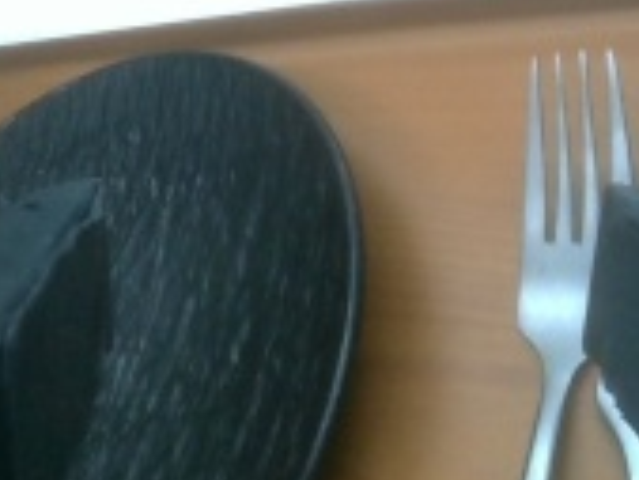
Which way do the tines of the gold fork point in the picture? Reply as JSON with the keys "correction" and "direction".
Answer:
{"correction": "The fork is silver, not gold.", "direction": "up"}
Say whether the fork at pixel column 557, row 292 sits closer to the lens than the point at column 179, row 122 does. (Y/N)
Answer:
Y
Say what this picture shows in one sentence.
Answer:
It shows a close view of a dark streaked plate-like object and a metal fork on a brown wood-grain surface, with dark gripper fingers at both sides.
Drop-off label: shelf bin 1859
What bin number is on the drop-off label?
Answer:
The bin number on the label is 1859.
Depth of the point at column 149, row 251 from the viewer, in centimetres? Use a full sentence.
Answer:
The depth of the point at column 149, row 251 is 23.3 cm.
Kindly provide the distance between the point at column 149, row 251 and the fork at pixel column 557, row 292. Measure in centimetres. Use a full sentence.
Answer:
Between the point at column 149, row 251 and the fork at pixel column 557, row 292, the distance is 11.4 cm.
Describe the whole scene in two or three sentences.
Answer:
A dark, rounded, plate-like object with pale streaks lies on a brown wood-grain surface, with a silver fork to its right. Dark gripper fingers reach in from the left and right edges, and part of another shiny object shows beside the fork's handle. A bright white area is visible beyond the surface at the top left.
